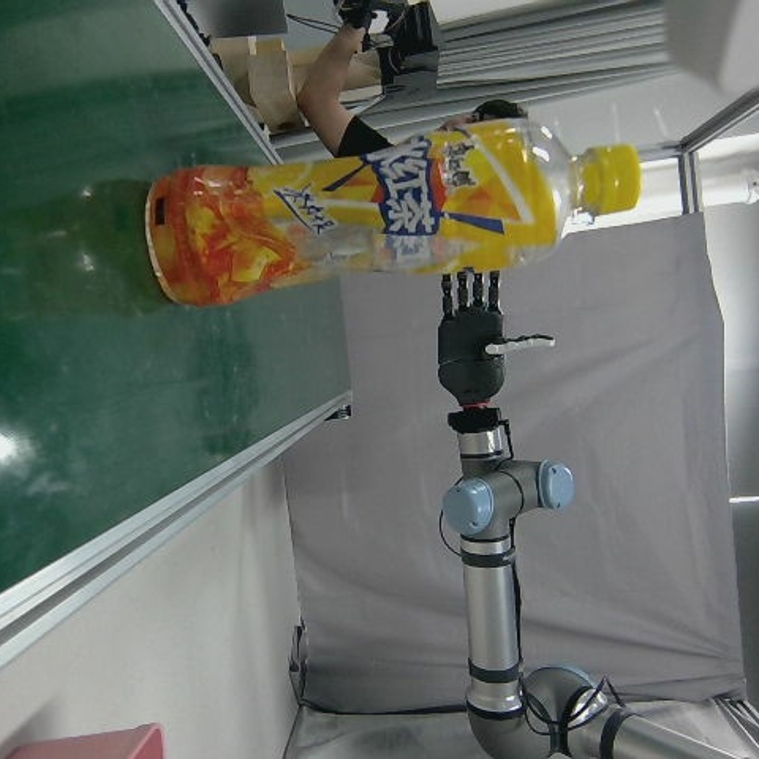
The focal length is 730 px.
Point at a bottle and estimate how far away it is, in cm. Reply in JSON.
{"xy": [481, 196], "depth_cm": 31.7}
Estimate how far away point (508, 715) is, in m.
1.087
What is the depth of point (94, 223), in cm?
27.1
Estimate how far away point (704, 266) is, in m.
1.466
